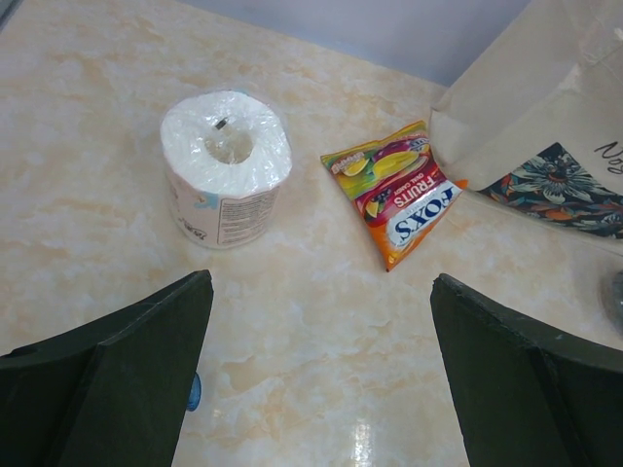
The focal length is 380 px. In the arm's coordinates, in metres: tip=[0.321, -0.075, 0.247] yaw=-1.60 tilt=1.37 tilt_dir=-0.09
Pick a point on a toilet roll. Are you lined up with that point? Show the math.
Toilet roll: pixel (226, 148)
Spot straight below the gripper: (245, 369)
Gap right in the image ≈ -0.044 m
Gap up in the image ≈ 0.147 m
Image right, in the arm's axes = (cos(yaw), sin(yaw)) = (cos(-1.60), sin(-1.60)) = (-0.029, -1.000)
Image up, in the arm's axes = (-sin(yaw), cos(yaw)) = (1.000, -0.029)
Move = gap right * image right + gap up * image up = -0.044 * (-0.029, -1.000) + 0.147 * (1.000, -0.029) = (0.148, 0.040) m
New position = tip + move = (0.321, -0.075) + (0.148, 0.040) = (0.469, -0.035) m
Distance to move = sqrt(0.148^2 + 0.040^2) = 0.153 m
Lined up (within 0.02 m)? 0.153 >= 0.02, so no
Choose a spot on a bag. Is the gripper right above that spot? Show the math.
Bag: pixel (527, 126)
Spot straight below the gripper: (245, 369)
Gap right in the image ≈ 0.240 m
Gap up in the image ≈ 0.222 m
Image right, in the arm's axes = (cos(yaw), sin(yaw)) = (cos(-1.60), sin(-1.60)) = (-0.029, -1.000)
Image up, in the arm's axes = (-sin(yaw), cos(yaw)) = (1.000, -0.029)
Move = gap right * image right + gap up * image up = 0.240 * (-0.029, -1.000) + 0.222 * (1.000, -0.029) = (0.215, -0.246) m
New position = tip + move = (0.321, -0.075) + (0.215, -0.246) = (0.536, -0.321) m
Distance to move = sqrt(0.215^2 + (-0.246)^2) = 0.327 m
Lined up (within 0.02 m)? 0.327 >= 0.02, so no
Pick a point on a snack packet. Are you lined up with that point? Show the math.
Snack packet: pixel (392, 180)
Spot straight below the gripper: (245, 369)
Gap right in the image ≈ 0.132 m
Gap up in the image ≈ 0.195 m
Image right, in the arm's axes = (cos(yaw), sin(yaw)) = (cos(-1.60), sin(-1.60)) = (-0.029, -1.000)
Image up, in the arm's axes = (-sin(yaw), cos(yaw)) = (1.000, -0.029)
Move = gap right * image right + gap up * image up = 0.132 * (-0.029, -1.000) + 0.195 * (1.000, -0.029) = (0.191, -0.138) m
New position = tip + move = (0.321, -0.075) + (0.191, -0.138) = (0.512, -0.213) m
Distance to move = sqrt(0.191^2 + (-0.138)^2) = 0.236 m
Lined up (within 0.02 m)? 0.236 >= 0.02, so no
